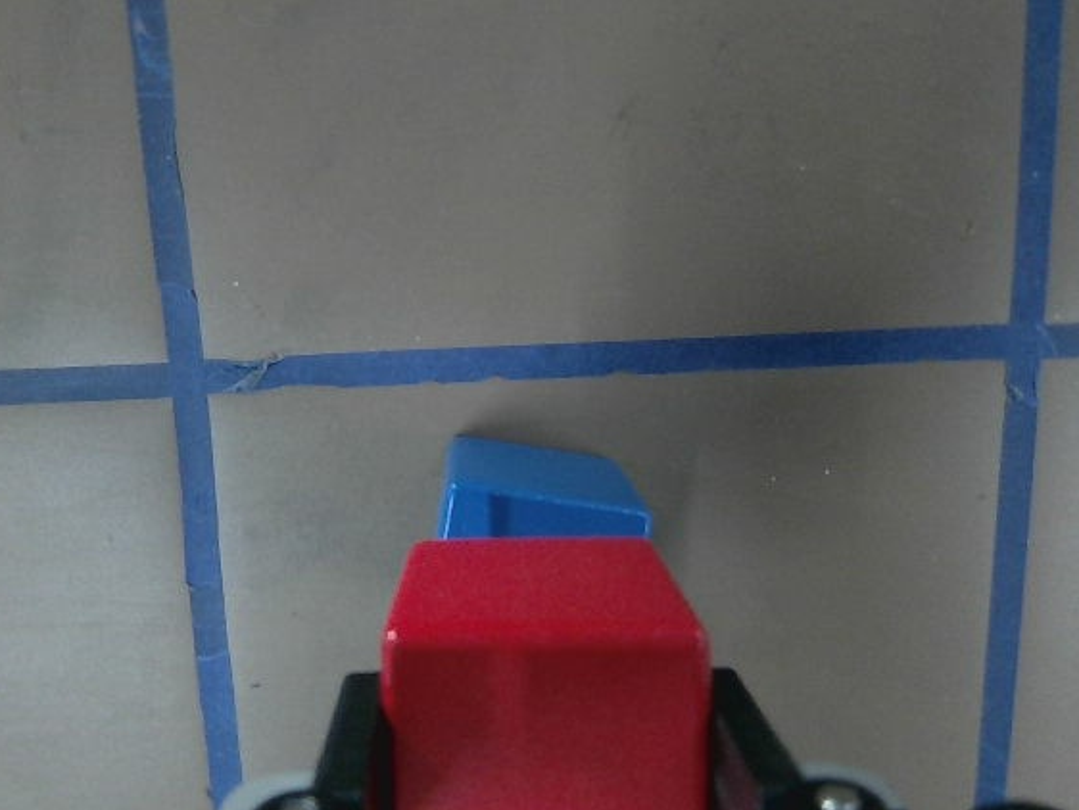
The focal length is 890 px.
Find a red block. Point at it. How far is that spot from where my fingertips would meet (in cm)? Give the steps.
Where the fingertips would meet: pixel (538, 718), depth: about 16.0 cm
Red block: pixel (548, 667), depth: about 13.3 cm
Forward = object depth - fingertip depth = 13.3 - 16.0 = -2.7 cm
Right of the fingertips: about 0.0 cm
Down from the fingertips: about -1.7 cm
Straight-line distance = sqrt(forward^2 + right^2 + down^2) = sqrt((-2.7)^2 + 0.0^2 + (-1.7)^2) = 3.2 cm
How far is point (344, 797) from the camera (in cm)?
11.3
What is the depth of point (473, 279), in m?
0.247
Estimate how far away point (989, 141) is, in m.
0.241
